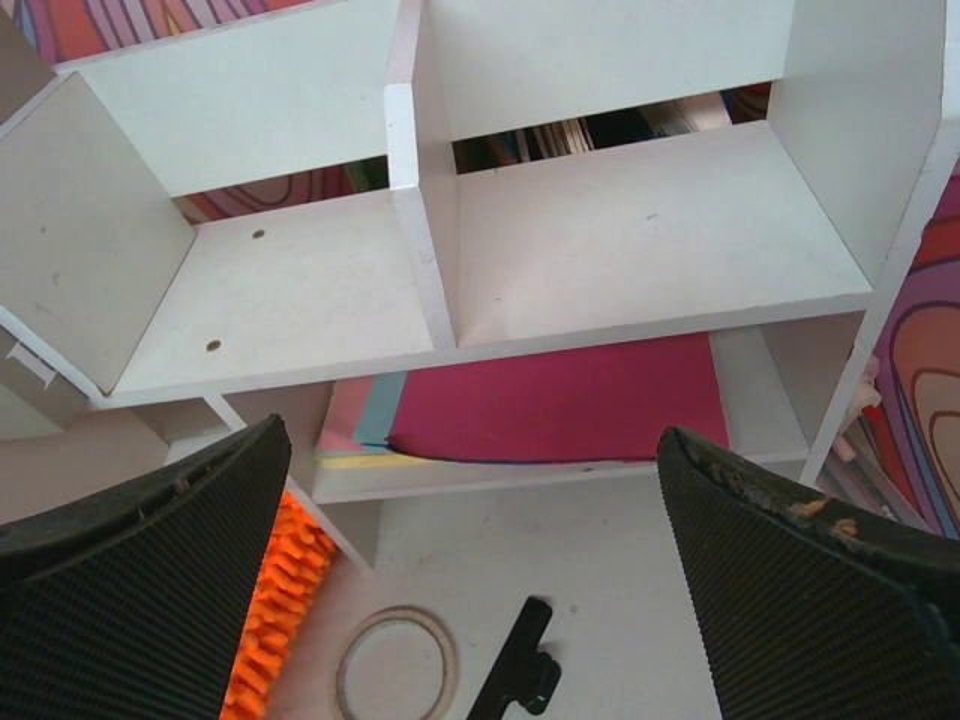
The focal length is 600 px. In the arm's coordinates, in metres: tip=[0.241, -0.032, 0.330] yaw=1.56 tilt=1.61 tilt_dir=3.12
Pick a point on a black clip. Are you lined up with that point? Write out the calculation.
Black clip: at (525, 675)
Where the gripper would land if lowered straight down: (521, 564)
Gap right in the image ≈ -0.033 m
Gap up in the image ≈ 0.026 m, after correcting for the viewing angle (in raw pixels, the point is below the landing spot)
Image right, in the arm's axes = (cos(yaw), sin(yaw)) = (cos(1.56), sin(1.56)) = (0.011, 1.000)
Image up, in the arm's axes = (-sin(yaw), cos(yaw)) = (-1.000, 0.011)
Move = gap right × image right + gap up × image up = -0.033 × (0.011, 1.000) + 0.026 × (-1.000, 0.011) = (-0.026, -0.033) m
New position = tip + move = (0.241, -0.032) + (-0.026, -0.033) = (0.215, -0.065) m
Length of the move = √((-0.026)² + (-0.033)²) = 0.042 m
Lined up (within 0.02 m)? 0.042 ≥ 0.02, so no
